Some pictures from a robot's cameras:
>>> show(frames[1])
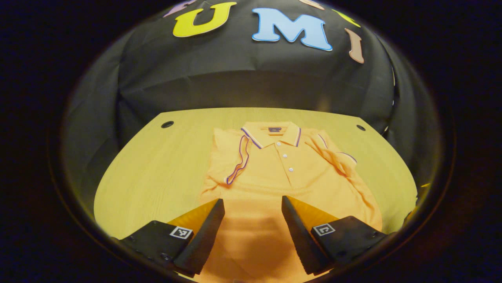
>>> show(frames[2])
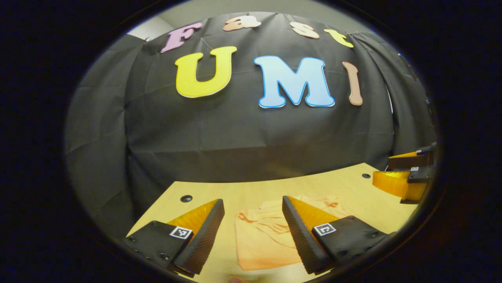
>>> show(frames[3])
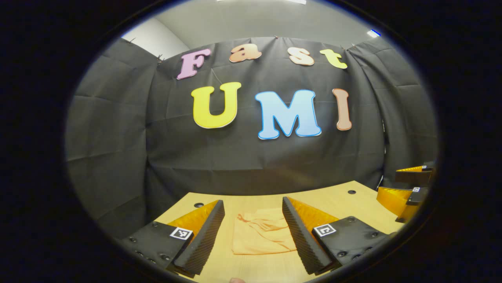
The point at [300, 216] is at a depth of 3.6 in.
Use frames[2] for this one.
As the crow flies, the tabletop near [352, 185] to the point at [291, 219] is 21.4 in.
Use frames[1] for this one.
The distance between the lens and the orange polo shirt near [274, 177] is 9.2 in.
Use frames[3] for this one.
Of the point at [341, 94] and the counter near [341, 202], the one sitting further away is the point at [341, 94].
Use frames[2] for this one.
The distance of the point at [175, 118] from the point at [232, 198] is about 20.8 in.
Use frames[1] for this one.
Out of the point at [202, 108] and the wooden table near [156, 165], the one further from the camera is the point at [202, 108].
